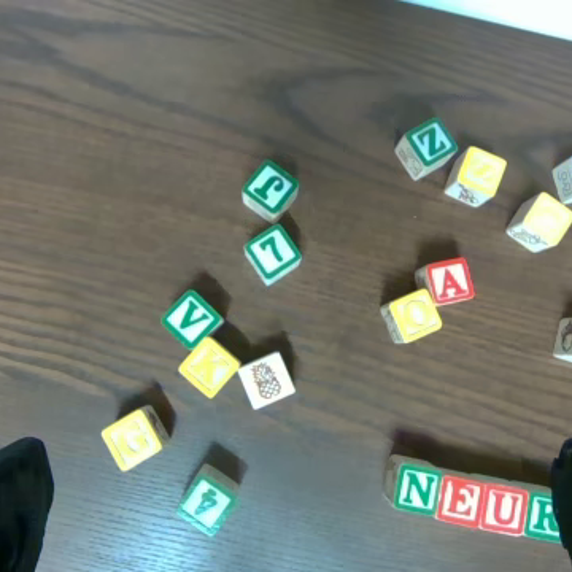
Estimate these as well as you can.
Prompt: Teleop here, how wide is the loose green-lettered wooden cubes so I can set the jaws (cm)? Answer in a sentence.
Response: The loose green-lettered wooden cubes is approximately 3.3 cm in width.

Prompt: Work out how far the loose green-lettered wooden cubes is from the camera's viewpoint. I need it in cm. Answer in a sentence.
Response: The loose green-lettered wooden cubes appears at a camera distance of 35.6 cm.

